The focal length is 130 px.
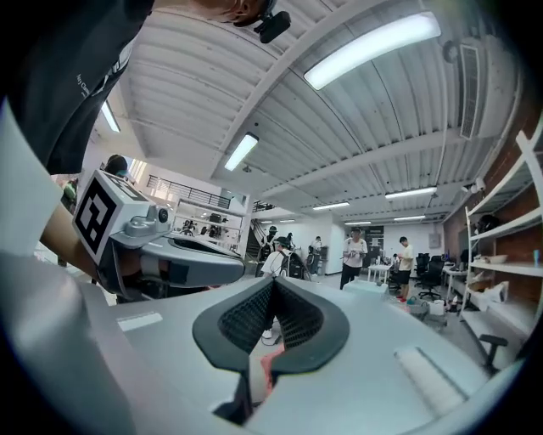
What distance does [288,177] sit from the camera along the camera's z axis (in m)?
3.35

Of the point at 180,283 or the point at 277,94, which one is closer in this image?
the point at 180,283

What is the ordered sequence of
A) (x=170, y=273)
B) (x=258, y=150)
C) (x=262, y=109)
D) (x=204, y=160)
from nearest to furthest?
(x=170, y=273) < (x=262, y=109) < (x=258, y=150) < (x=204, y=160)

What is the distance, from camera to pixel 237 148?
188.6 cm

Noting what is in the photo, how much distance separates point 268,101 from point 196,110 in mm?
1169

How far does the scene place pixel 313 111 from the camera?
143.0cm

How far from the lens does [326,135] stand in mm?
1799

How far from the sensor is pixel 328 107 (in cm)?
131.0

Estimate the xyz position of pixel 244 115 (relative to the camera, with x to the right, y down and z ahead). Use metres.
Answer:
(-0.374, -1.321, 1.439)

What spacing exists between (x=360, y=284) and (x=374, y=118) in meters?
2.52

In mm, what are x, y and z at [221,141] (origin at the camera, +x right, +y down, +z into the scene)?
(-1031, -1457, 2256)

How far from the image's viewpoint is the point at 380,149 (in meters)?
1.66

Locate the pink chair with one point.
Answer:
(266,368)

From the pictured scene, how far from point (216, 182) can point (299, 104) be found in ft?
10.83

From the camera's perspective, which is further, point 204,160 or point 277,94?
point 204,160

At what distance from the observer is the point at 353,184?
309.5 centimetres

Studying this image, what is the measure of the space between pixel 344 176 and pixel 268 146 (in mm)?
1913

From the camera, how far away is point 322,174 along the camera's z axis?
104.33 inches
